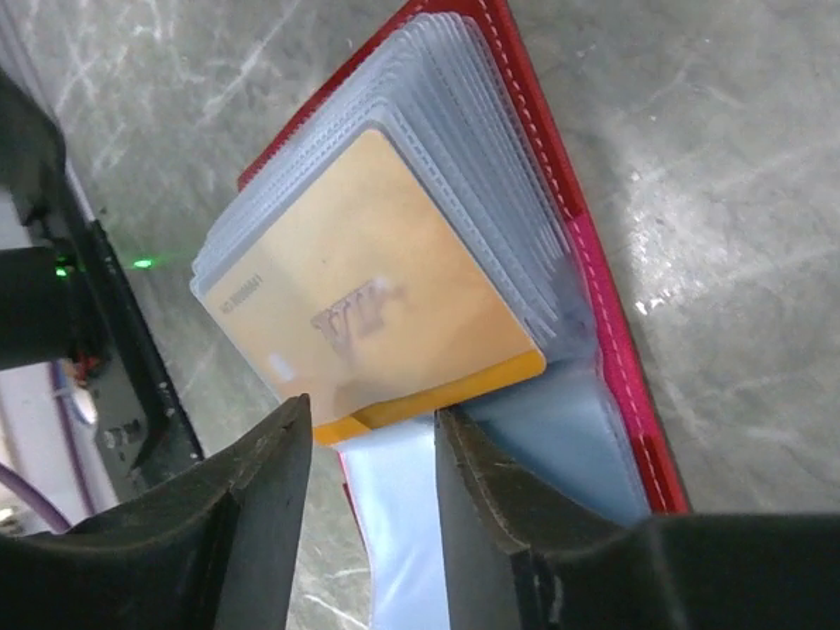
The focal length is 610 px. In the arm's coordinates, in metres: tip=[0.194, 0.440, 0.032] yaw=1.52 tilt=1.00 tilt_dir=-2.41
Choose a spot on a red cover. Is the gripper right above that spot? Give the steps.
Red cover: pixel (601, 295)
Going straight down, the gripper lands at: (370, 412)
Offset right in the image ≈ 0.049 m
Offset up in the image ≈ 0.033 m
Image right, in the arm's axes = (cos(yaw), sin(yaw)) = (cos(1.52), sin(1.52)) = (0.051, 0.999)
Image up, in the arm's axes = (-sin(yaw), cos(yaw)) = (-0.999, 0.051)
Move = offset right × image right + offset up × image up = 0.049 × (0.051, 0.999) + 0.033 × (-0.999, 0.051) = (-0.030, 0.051) m
Goal = tip + move = (0.194, 0.440) + (-0.030, 0.051) = (0.164, 0.491) m
Distance to move = √((-0.030)² + 0.051²) = 0.059 m
Lined up (within 0.02 m)? 0.059 ≥ 0.02, so no
